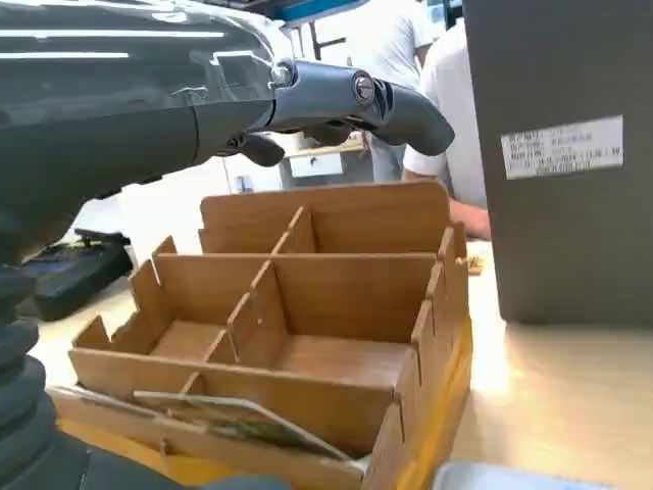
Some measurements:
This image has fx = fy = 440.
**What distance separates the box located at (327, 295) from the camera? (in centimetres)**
24.4 centimetres

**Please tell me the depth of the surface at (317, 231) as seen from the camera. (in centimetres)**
28.0 centimetres

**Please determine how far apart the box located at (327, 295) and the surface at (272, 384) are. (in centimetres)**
7.2 centimetres

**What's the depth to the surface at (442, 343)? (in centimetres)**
20.0 centimetres

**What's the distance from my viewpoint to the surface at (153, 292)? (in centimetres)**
29.6 centimetres

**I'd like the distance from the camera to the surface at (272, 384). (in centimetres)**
18.2 centimetres

